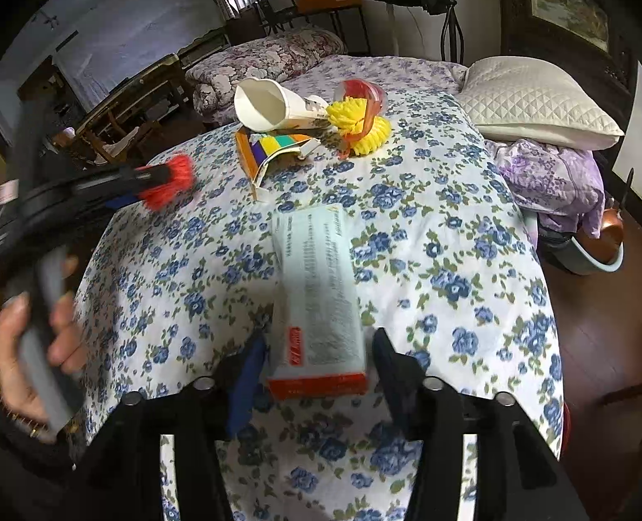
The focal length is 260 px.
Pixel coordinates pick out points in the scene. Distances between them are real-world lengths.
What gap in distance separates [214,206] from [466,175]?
0.217m

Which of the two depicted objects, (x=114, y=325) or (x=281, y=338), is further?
(x=114, y=325)

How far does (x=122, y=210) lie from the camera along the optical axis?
29.2 centimetres

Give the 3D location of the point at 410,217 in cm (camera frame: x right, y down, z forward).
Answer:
(5.8, -2.8, 15.8)

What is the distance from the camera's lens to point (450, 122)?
0.686 ft

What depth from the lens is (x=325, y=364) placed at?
10.1 cm

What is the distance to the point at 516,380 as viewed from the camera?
0.294 ft

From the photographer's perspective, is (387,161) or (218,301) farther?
(387,161)

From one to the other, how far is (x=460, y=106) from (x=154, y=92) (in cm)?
200.7

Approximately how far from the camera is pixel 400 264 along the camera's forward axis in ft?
0.465

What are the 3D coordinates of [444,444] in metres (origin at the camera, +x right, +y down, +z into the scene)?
(0.031, 0.045, 0.046)

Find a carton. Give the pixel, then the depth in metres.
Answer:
(319, 295), 0.126 metres

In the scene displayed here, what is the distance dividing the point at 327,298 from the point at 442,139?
0.182 meters

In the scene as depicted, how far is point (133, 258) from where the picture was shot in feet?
0.717

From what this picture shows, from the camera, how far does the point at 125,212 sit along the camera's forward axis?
11.24 inches

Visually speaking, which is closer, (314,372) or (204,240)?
(314,372)

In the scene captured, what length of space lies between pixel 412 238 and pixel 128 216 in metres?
0.345

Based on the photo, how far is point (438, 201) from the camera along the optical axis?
159mm
